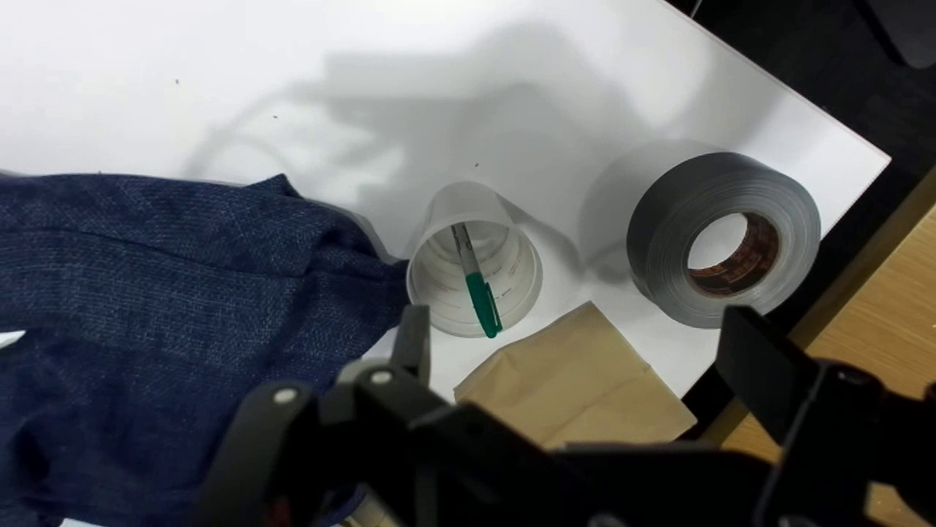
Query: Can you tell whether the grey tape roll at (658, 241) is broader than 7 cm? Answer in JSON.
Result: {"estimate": true}
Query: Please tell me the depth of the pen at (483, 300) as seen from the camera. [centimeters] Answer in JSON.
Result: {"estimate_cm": 38.8}
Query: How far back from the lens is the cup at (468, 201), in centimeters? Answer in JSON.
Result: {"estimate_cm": 38.0}
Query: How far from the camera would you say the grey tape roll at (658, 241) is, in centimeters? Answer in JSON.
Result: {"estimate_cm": 43.1}
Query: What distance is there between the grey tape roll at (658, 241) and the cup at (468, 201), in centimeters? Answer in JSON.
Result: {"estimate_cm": 16.3}
